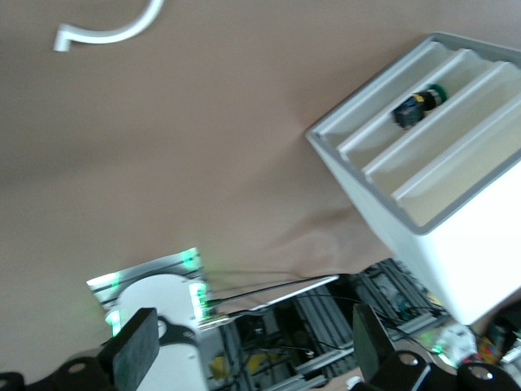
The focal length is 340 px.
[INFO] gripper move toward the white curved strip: Left 22.3cm, then up 21.6cm, then forward 22.5cm.
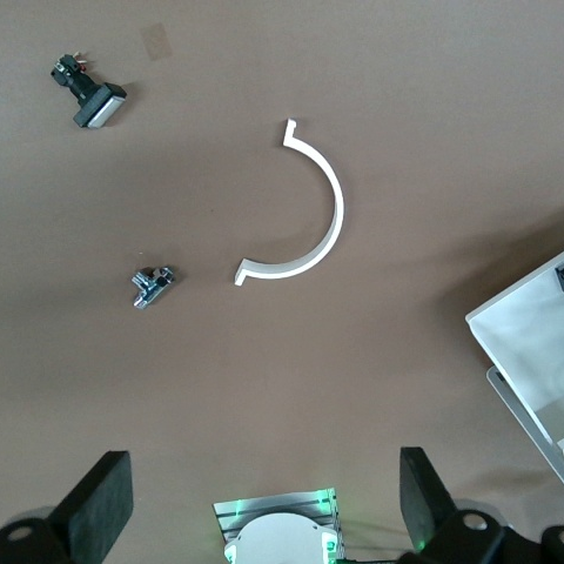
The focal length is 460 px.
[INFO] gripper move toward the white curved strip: Left 4.2cm, then up 5.0cm, then forward 37.3cm.
